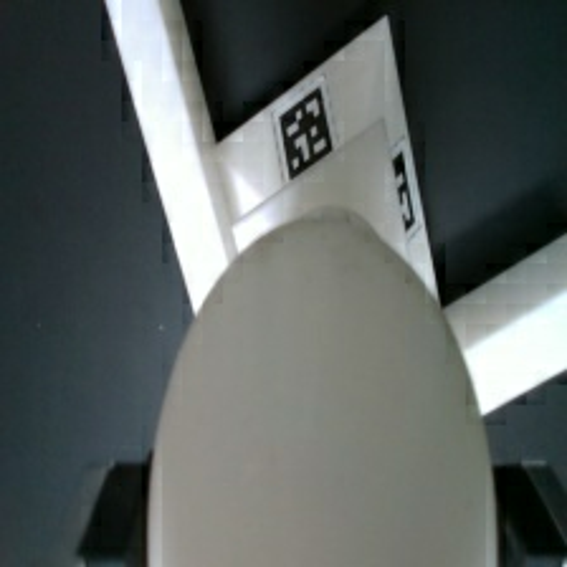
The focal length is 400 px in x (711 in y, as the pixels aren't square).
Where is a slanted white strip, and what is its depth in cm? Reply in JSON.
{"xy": [153, 39], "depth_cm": 16.1}
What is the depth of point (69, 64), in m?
0.20
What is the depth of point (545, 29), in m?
0.18
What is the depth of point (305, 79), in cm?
18.1
